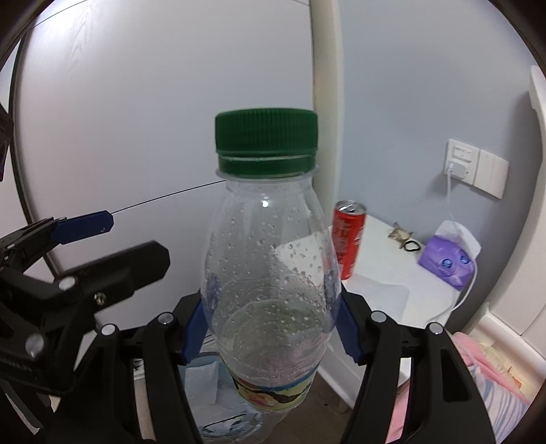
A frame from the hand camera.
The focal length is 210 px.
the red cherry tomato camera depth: No red cherry tomato visible
purple tissue pack in frame: Yes
